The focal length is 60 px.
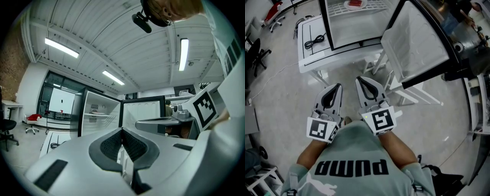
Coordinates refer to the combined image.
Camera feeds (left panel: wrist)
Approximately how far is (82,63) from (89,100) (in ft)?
7.817

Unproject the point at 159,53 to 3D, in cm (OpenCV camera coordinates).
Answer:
(117.4, -139.9, 134.0)

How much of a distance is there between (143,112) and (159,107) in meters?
0.140

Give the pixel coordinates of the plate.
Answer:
(96, 113)

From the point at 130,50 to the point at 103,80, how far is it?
2229mm

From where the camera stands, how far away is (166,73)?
83.30 inches

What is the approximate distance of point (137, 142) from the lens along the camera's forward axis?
63 millimetres

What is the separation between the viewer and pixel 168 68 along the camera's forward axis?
1.818 metres

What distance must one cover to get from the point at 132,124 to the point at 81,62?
2796mm

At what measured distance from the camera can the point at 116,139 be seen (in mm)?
83

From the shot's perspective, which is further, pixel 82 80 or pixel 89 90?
pixel 82 80

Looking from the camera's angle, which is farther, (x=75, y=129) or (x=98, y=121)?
(x=98, y=121)

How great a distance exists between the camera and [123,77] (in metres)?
2.768

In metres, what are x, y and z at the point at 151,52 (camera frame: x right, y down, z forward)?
(0.898, -1.413, 1.383)

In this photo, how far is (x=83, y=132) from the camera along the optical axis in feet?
1.534

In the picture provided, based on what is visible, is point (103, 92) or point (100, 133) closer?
point (100, 133)

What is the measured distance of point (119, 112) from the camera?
619 millimetres

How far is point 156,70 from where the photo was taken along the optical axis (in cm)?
209.9
